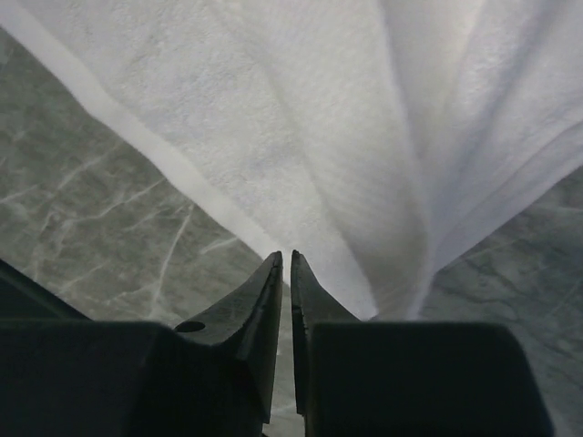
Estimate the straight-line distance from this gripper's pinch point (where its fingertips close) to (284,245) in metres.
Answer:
0.057

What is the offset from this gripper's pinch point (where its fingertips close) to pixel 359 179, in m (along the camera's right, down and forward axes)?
(0.036, -0.038, 0.035)

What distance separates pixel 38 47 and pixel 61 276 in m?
0.146

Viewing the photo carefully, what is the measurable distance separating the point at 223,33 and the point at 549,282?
0.210m

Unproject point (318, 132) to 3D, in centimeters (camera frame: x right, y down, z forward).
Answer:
(1.0, -4.2, 17.9)

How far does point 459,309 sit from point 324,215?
0.310 ft

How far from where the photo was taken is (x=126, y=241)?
22.7cm

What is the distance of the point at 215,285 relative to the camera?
0.226 metres

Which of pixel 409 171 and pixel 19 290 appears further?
pixel 19 290

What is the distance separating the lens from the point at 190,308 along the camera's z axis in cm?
23.7

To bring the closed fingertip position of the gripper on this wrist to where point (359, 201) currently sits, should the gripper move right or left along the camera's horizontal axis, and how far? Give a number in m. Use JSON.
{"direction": "right", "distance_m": 0.037}

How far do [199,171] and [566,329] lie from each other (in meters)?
0.221

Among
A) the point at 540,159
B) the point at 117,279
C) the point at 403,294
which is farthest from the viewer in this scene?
the point at 117,279

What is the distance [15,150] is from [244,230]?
15.0cm

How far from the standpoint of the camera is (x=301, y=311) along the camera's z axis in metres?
0.086

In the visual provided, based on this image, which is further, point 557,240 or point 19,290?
point 19,290

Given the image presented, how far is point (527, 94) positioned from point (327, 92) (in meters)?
0.089

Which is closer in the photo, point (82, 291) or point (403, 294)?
point (403, 294)

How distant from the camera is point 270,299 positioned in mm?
94

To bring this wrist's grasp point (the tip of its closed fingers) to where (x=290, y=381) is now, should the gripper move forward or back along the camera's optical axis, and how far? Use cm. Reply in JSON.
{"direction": "back", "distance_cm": 9.7}

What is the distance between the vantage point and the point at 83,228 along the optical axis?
229 millimetres

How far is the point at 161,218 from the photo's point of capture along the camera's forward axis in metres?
0.216

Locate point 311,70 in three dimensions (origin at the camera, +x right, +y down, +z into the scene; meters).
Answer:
(0.006, -0.070, 0.170)

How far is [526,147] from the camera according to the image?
0.539 feet

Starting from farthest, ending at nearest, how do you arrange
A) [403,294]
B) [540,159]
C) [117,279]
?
[117,279]
[403,294]
[540,159]

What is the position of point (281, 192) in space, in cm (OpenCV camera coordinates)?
(-0.9, -1.3, 19.5)

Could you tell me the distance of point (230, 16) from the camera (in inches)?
6.61
